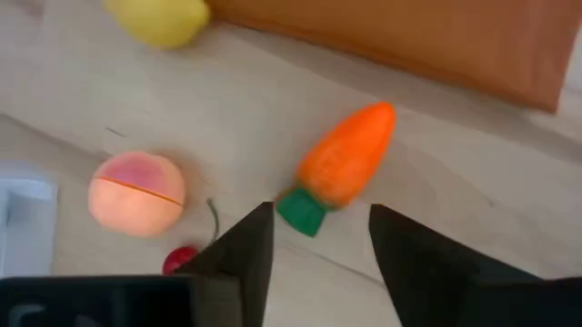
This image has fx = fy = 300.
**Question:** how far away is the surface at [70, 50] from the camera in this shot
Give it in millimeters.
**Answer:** ~200 millimeters

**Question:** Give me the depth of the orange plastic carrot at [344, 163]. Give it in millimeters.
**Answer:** ~171 millimeters

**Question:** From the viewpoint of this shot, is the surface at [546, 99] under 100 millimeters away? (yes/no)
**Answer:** no

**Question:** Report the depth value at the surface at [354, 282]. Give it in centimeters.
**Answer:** ~21.2 centimeters

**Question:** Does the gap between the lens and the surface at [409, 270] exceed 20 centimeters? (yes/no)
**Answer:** no

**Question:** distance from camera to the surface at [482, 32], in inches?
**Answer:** ~7.2 inches

